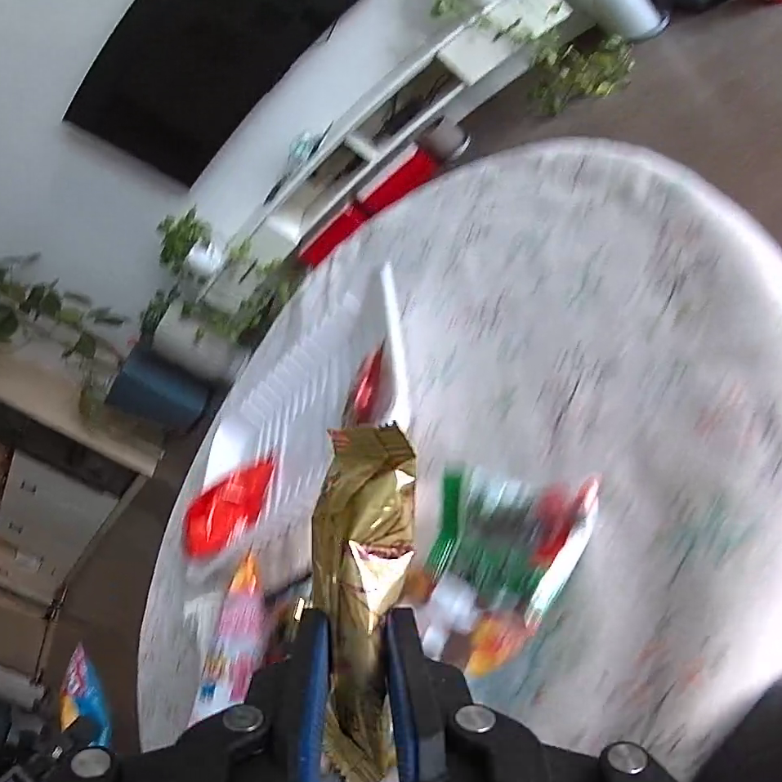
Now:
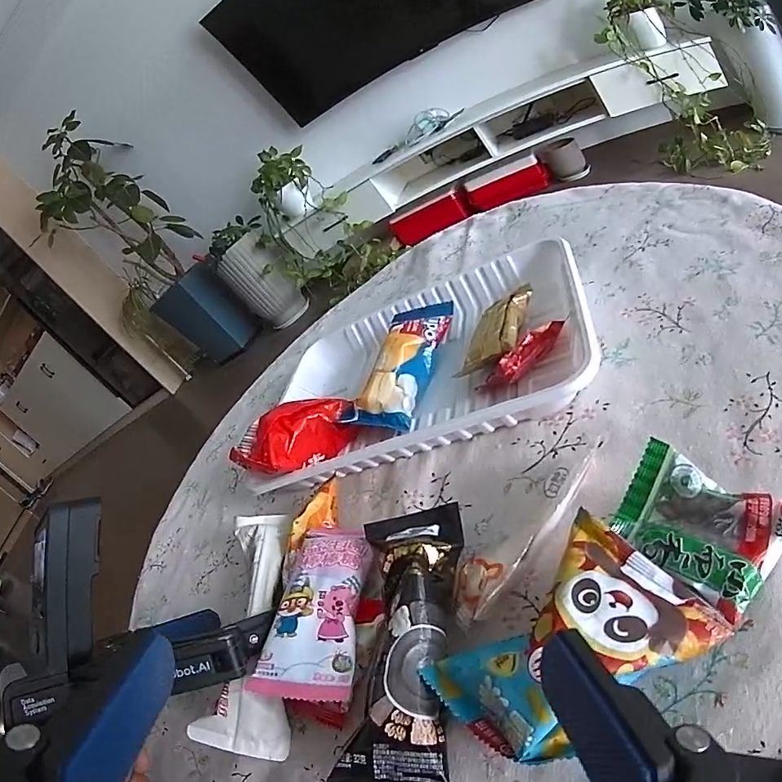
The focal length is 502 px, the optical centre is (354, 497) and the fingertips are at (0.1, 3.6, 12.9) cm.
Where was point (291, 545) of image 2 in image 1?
[218, 620]
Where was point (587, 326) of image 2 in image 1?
[396, 358]
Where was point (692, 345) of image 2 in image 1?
[509, 336]
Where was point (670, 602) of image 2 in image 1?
[470, 618]
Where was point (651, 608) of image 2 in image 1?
[446, 630]
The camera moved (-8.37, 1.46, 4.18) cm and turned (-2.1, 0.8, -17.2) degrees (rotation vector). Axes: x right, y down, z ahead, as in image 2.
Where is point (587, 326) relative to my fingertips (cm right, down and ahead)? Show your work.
Match in image 1: (396, 358)
Lens distortion: too large to triangulate
Estimated depth ≈ 25.2 cm
Right of the camera ≈ 13.3 cm
Down from the camera ≈ -9.7 cm
From the fingertips = (right, down, depth) - fingertips = (13.3, -9.7, 25.2) - (0.1, 3.6, 12.9) = (13.2, -13.3, 12.3) cm
If I closed now, would that point be between the fingertips? no
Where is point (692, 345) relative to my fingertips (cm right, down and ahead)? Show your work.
Match in image 1: (509, 336)
Lens distortion: too large to triangulate
Estimated depth ≈ 23.3 cm
Right of the camera ≈ 19.6 cm
Down from the camera ≈ -8.8 cm
From the fingertips = (right, down, depth) - fingertips = (19.6, -8.8, 23.3) - (0.1, 3.6, 12.9) = (19.5, -12.4, 10.4) cm
If I closed now, would that point be between the fingertips? no
